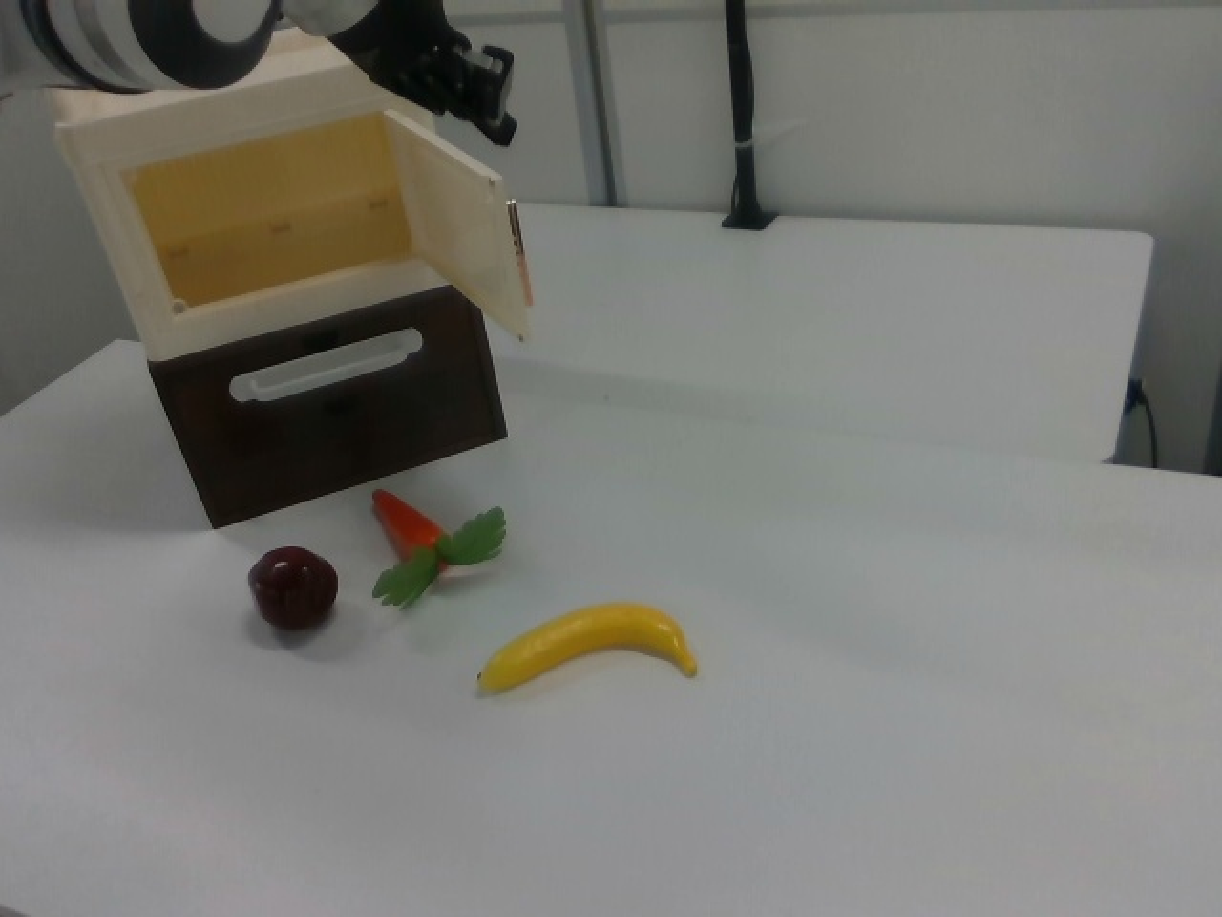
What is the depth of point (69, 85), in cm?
69.0
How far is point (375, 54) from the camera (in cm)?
76.2
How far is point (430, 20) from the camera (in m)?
0.765
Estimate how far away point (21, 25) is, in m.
0.658
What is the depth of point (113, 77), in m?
0.661
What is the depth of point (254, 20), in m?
0.638
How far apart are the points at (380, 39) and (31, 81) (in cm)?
21.0
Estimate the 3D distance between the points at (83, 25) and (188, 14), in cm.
6.9
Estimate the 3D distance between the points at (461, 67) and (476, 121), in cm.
8.0
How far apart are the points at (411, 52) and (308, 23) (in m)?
0.070
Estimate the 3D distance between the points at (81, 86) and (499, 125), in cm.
29.6
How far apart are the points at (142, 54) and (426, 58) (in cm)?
22.1
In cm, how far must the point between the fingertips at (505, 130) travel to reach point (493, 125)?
2.3
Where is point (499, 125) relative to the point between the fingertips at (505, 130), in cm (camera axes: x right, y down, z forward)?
-0.2, 0.3, -2.5
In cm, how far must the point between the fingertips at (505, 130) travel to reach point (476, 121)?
3.2
